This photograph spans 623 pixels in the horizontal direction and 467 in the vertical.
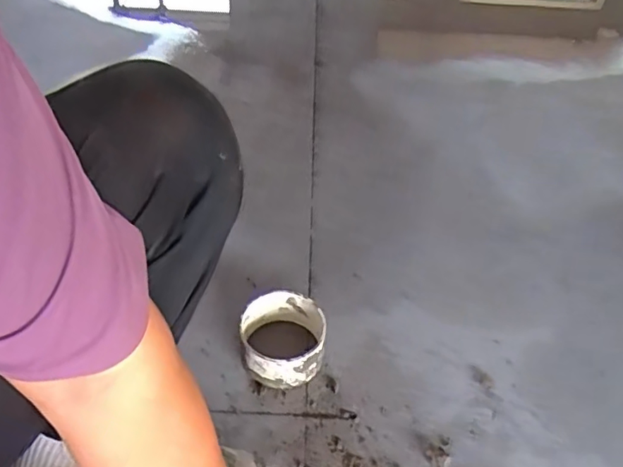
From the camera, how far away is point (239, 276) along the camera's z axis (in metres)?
0.828

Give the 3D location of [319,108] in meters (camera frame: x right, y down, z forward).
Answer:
(0.019, -0.277, 1.213)

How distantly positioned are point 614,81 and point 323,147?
751mm

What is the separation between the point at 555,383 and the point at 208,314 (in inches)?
19.11

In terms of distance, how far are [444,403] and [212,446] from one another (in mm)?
420

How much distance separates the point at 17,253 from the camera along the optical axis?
0.247 meters

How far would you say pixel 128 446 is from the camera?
325 mm

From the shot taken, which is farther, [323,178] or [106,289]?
[323,178]

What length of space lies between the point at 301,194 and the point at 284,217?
0.220 ft

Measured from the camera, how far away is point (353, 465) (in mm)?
648

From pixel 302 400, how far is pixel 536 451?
0.294m

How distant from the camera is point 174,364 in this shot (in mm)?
346

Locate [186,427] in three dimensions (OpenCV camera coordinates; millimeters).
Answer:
(-81, 126, 354)

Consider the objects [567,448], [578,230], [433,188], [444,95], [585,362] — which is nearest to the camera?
[567,448]

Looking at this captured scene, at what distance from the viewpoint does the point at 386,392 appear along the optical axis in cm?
71.6

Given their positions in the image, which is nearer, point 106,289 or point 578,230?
point 106,289

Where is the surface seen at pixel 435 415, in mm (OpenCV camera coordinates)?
(159, 233, 702)

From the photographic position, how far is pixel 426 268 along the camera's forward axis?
0.868 meters

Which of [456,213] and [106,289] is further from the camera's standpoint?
[456,213]

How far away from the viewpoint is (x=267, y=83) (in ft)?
4.186

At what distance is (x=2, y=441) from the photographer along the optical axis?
1.491ft

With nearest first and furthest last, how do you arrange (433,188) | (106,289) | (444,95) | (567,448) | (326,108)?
(106,289) → (567,448) → (433,188) → (326,108) → (444,95)

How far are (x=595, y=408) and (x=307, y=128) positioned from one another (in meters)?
0.716
